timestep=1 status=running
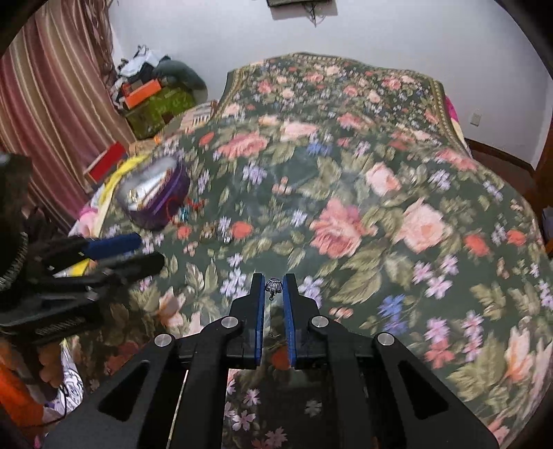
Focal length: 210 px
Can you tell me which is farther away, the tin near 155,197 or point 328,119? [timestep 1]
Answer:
Of the tin near 155,197 and point 328,119, the camera is farther from point 328,119.
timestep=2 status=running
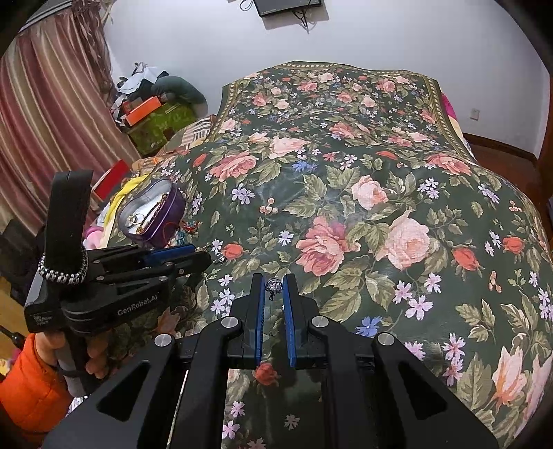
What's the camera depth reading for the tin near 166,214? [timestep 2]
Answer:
The camera sees the tin near 166,214 at a depth of 0.237 m.
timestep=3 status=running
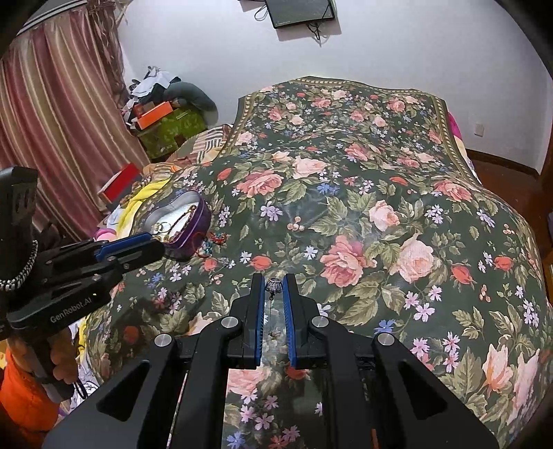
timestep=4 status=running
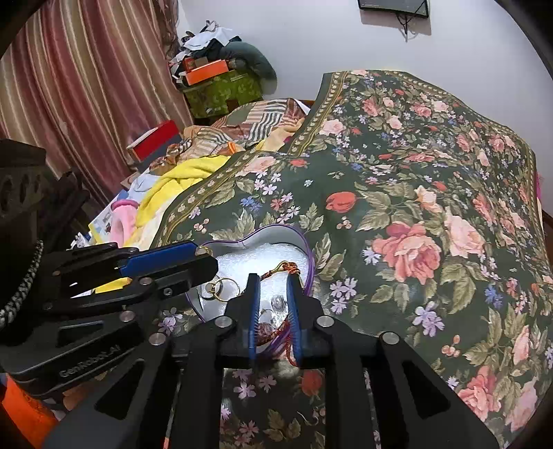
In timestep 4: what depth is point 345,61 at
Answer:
Looking through the camera, point 345,61 is about 0.977 m away.
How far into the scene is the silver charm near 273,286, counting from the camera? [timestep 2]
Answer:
From the lens, the silver charm near 273,286 is about 0.147 m away.
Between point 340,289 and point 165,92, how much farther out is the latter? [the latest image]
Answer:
Measured from the camera, point 165,92 sits behind point 340,289 by 1.105 m.
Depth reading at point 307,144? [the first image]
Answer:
From where the picture was taken, point 307,144 is about 0.222 m away.
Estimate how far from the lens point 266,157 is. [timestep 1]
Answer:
The distance from the camera to point 266,157 comes out to 0.221 m.
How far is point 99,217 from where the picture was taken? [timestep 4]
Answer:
In camera coordinates, point 99,217 has a depth of 0.686 m.
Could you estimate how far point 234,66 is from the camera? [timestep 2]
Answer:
From the lens, point 234,66 is about 1.213 m away.
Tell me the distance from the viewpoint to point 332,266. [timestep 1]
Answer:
In camera coordinates, point 332,266 has a depth of 0.153 m.
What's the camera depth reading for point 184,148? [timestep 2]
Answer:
The distance between the lens and point 184,148 is 0.966 m.
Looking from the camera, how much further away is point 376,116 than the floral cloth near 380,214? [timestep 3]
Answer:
The distance from the camera to point 376,116 exceeds that to the floral cloth near 380,214 by 0.302 m.
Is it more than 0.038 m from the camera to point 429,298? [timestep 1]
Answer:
yes
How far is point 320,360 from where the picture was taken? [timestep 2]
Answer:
In camera coordinates, point 320,360 has a depth of 0.064 m.
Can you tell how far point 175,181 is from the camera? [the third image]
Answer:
The distance from the camera to point 175,181 is 0.395 m.
